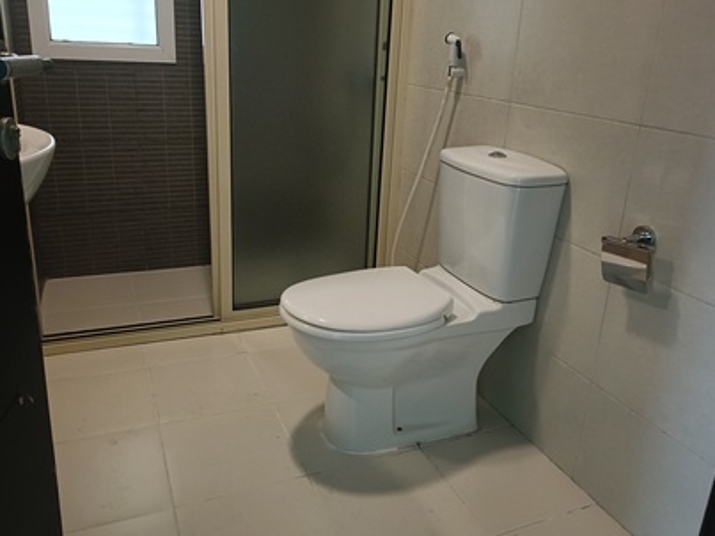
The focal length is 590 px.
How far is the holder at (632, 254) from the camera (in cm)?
122.6
